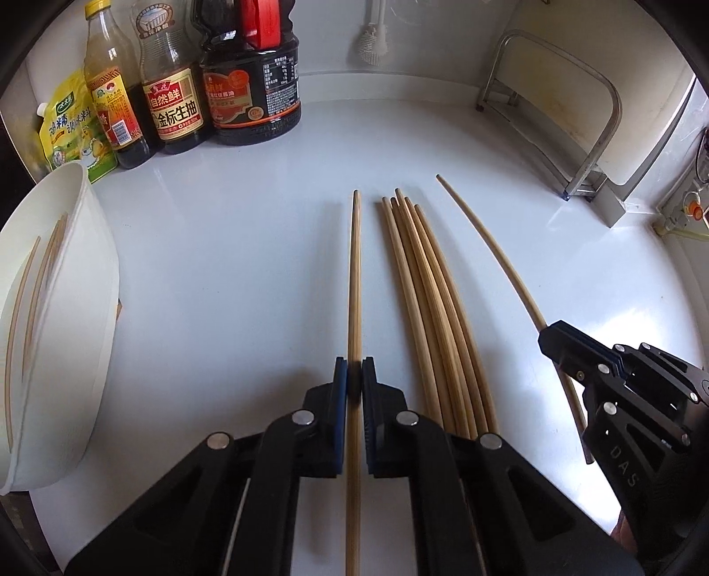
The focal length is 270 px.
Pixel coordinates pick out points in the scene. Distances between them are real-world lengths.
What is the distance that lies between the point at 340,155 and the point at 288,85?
0.094m

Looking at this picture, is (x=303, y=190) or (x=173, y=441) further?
(x=303, y=190)

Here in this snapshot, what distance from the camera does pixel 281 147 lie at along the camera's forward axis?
233 mm

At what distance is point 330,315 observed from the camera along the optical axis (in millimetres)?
157

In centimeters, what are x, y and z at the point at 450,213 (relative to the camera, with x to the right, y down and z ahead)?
(7.9, -6.8, 20.5)

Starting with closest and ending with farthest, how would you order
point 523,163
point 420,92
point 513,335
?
point 513,335
point 523,163
point 420,92

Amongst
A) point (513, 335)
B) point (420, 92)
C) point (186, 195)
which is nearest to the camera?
point (513, 335)

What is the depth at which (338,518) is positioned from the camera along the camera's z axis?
105mm

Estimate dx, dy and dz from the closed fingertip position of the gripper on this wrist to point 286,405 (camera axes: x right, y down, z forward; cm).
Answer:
(-3.5, 2.3, 0.1)

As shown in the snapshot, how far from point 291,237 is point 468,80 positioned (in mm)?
383

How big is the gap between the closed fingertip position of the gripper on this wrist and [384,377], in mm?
23

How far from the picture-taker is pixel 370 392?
9.2 cm

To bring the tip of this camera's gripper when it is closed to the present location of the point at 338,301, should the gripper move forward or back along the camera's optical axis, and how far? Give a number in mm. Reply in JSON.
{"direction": "forward", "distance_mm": 31}

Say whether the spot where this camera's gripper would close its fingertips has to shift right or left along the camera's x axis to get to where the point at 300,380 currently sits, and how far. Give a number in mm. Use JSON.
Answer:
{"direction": "left", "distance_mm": 29}

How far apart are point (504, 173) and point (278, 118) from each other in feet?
0.811

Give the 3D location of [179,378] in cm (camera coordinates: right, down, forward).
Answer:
(-10.3, 4.8, 13.1)

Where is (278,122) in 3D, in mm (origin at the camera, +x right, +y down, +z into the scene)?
(-76, -175, 225)

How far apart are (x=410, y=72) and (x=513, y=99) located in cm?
19.7

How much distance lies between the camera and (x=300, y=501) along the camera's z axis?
0.108m

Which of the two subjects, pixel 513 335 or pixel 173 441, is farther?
pixel 513 335

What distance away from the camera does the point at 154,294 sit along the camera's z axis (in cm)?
15.4

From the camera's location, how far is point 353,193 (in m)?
0.206

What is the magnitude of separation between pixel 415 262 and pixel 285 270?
8.5 centimetres

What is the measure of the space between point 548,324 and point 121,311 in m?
0.318

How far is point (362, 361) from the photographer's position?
0.392 feet

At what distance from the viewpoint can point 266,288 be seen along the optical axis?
16.3 centimetres

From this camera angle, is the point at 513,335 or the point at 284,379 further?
the point at 513,335
